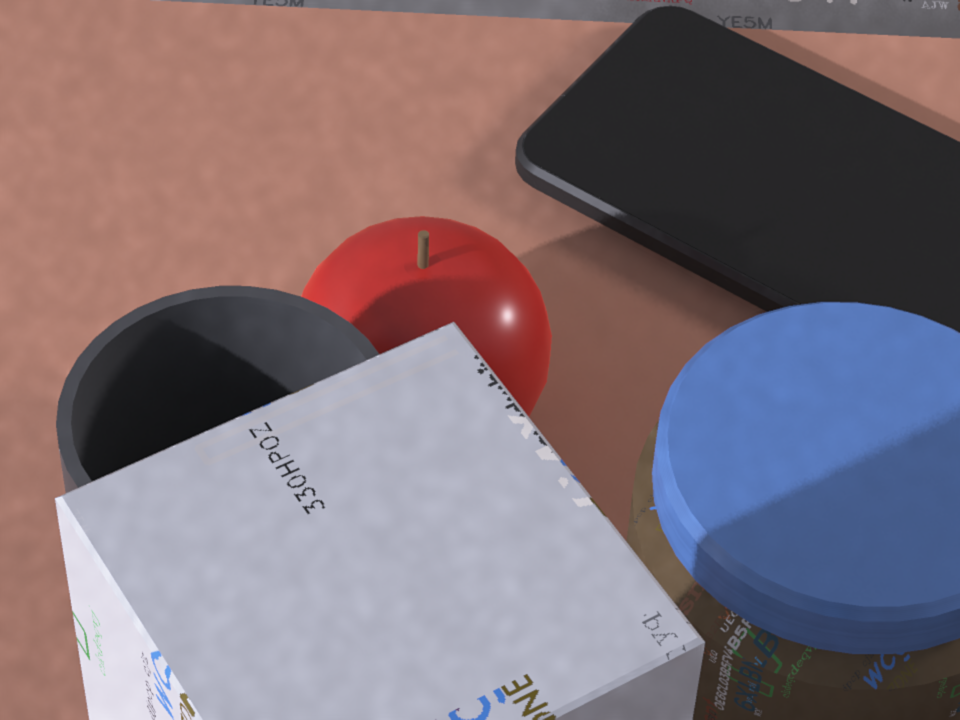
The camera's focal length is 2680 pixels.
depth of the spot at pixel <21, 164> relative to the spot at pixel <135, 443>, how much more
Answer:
12.0 centimeters
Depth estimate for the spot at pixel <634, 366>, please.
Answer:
66.2 centimeters
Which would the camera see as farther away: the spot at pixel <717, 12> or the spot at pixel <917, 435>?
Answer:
the spot at pixel <717, 12>
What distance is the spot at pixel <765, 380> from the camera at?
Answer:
53.5 centimeters
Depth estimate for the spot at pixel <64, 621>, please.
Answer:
60.9 centimeters
